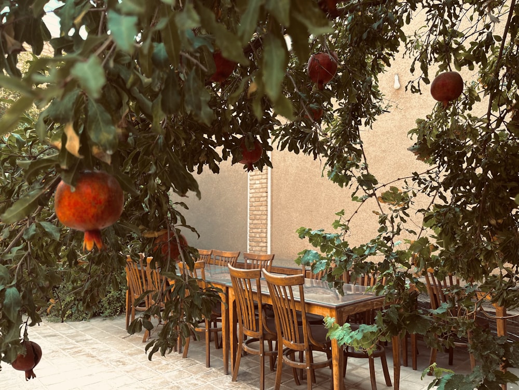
Say the depth of the chair backrest at (288, 309).
A) 4.43 metres
B) 1.20 metres
C) 2.87 metres
D) 1.86 metres
-> A
Say the depth of the point at (372, 29).
A) 3.41 metres
B) 6.86 metres
C) 1.70 metres
D) 0.85 metres
-> A
Say the depth of the point at (275, 65).
A) 0.44 metres
B) 0.97 metres
C) 4.66 metres
D) 2.12 metres
-> D
Say the depth of the point at (8, 158).
A) 5.17 metres
B) 3.01 metres
-> B
Say the depth of the point at (501, 287).
A) 2.99 metres
B) 1.70 metres
-> A
How much distance lies between the point at (275, 65) and the chair backrest at (288, 309), point to point?
A) 2.63 metres
B) 1.73 metres
-> A
In three-dimensional space, how far apart are the point at (501, 287) and the point at (372, 29)?
A) 5.06 metres
B) 9.27 metres
C) 1.51 metres
D) 2.76 metres
-> C
